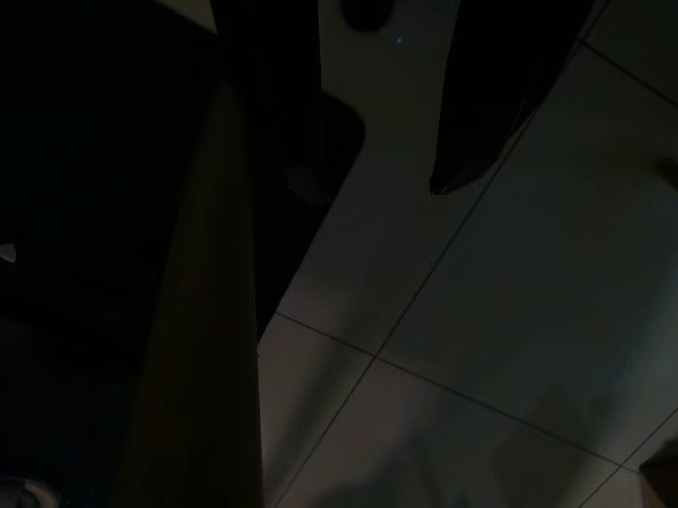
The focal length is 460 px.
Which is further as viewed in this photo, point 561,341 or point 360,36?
point 561,341

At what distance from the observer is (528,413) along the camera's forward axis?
871mm

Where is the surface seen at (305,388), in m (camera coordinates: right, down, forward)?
(-0.062, 0.242, 0.831)

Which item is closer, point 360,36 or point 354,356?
point 360,36

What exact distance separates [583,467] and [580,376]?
22.3 cm

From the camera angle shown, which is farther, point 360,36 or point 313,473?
point 313,473

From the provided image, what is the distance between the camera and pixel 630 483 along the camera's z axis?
93.8cm

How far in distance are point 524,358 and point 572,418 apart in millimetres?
178

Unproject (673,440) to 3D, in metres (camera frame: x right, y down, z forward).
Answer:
(0.662, 0.369, 0.905)

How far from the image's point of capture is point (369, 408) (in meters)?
0.853

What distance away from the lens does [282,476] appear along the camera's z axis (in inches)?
35.68

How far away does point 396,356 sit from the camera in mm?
816

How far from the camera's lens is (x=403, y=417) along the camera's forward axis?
0.862 metres

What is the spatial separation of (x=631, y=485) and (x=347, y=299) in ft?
2.398

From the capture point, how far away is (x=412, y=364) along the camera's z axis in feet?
2.699

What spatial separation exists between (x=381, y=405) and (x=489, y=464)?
269 millimetres

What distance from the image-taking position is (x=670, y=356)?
2.776ft

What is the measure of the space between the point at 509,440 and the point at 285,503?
468 mm

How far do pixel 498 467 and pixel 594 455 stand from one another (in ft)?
0.630

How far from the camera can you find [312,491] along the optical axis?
925 millimetres

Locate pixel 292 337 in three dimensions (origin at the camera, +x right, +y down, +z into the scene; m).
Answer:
(-0.080, 0.143, 0.792)
